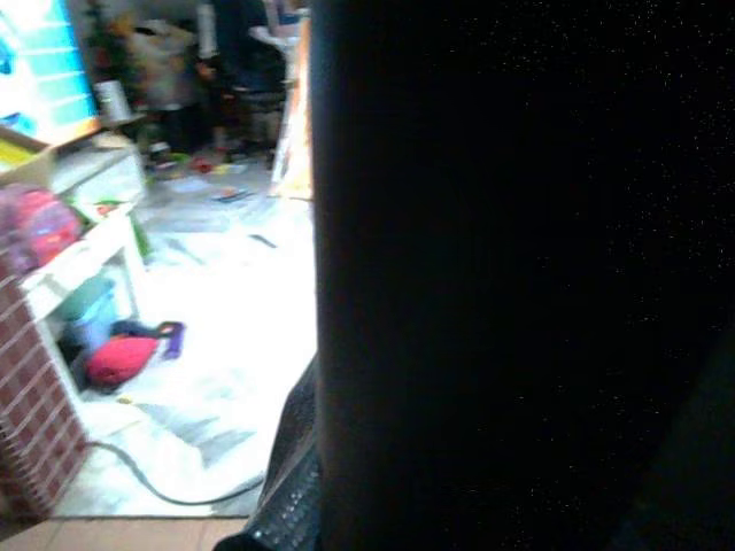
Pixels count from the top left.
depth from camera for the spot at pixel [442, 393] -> 66 millimetres.
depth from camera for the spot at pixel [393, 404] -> 67 millimetres.
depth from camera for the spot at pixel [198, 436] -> 1090 millimetres.
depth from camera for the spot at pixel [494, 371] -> 64 millimetres.
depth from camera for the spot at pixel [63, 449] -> 963 millimetres.
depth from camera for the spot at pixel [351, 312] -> 61 millimetres.
